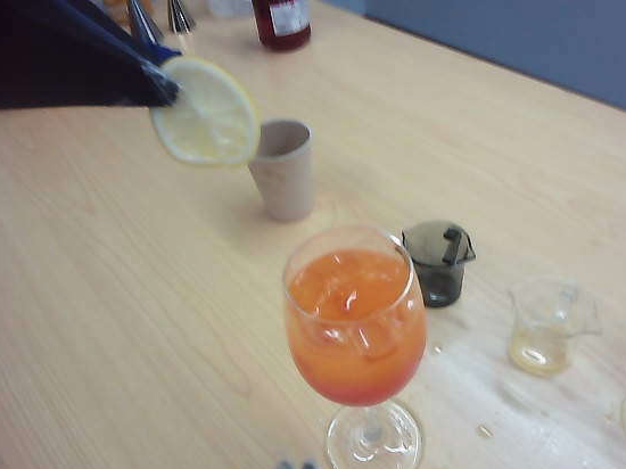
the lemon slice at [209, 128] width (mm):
39
